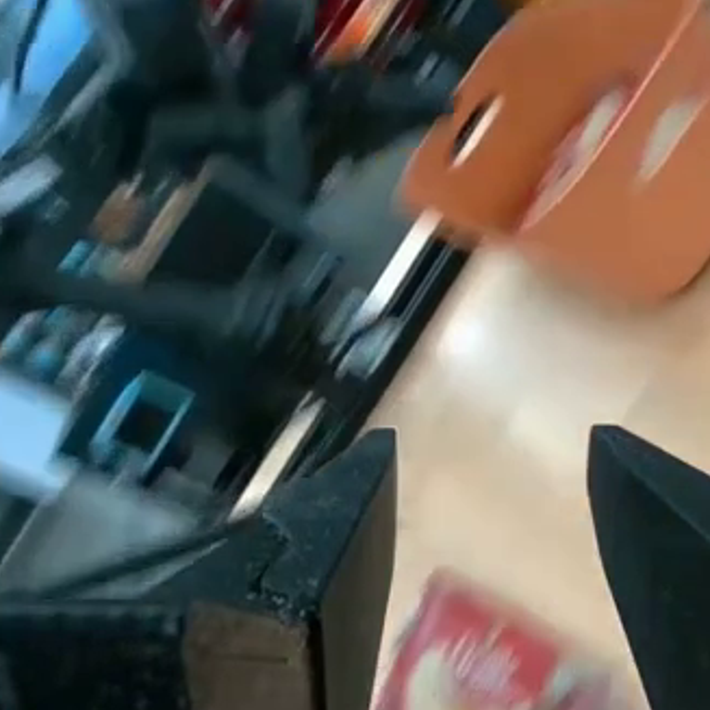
Would the gripper still be short of the popcorn bag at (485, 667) after advancing 4 in in the direction it points? Answer: Yes.
Before grasping, in my camera's picture, do I need to go up or down to point straight at the popcorn bag? Answer: Down.
